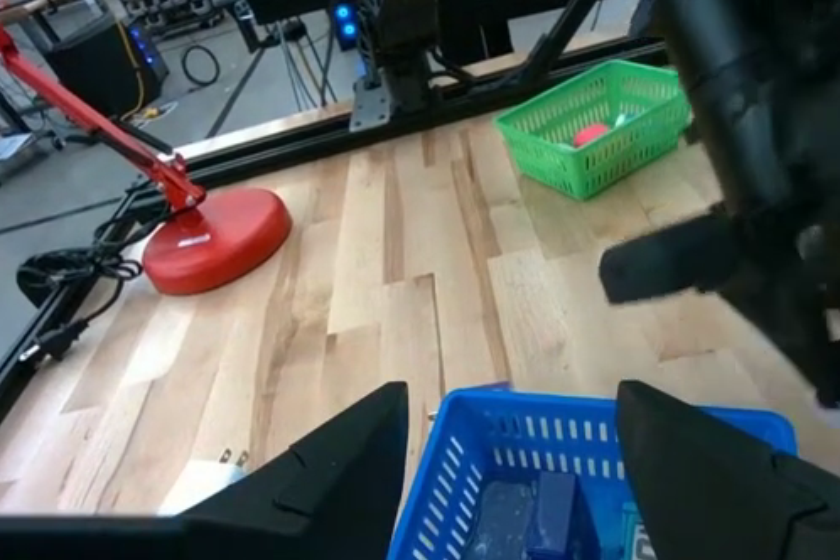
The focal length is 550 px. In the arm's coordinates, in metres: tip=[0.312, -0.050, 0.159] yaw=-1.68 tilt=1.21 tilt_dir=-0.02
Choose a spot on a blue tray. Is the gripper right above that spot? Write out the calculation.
Blue tray: pixel (597, 444)
Going straight down, the gripper lands: below the image
Offset right in the image ≈ 0.019 m
Offset up in the image ≈ 0.082 m
Image right, in the arm's axes = (cos(yaw), sin(yaw)) = (cos(-1.68), sin(-1.68)) = (-0.109, -0.994)
Image up, in the arm's axes = (-sin(yaw), cos(yaw)) = (0.994, -0.109)
Move = offset right · image right + offset up · image up = 0.019 · (-0.109, -0.994) + 0.082 · (0.994, -0.109) = (0.079, -0.028) m
Goal = tip + move = (0.312, -0.050) + (0.079, -0.028) = (0.391, -0.078) m
Length of the move = √(0.079² + (-0.028)²) = 0.084 m
Lined up (within 0.02 m)? 0.084 ≥ 0.02, so no
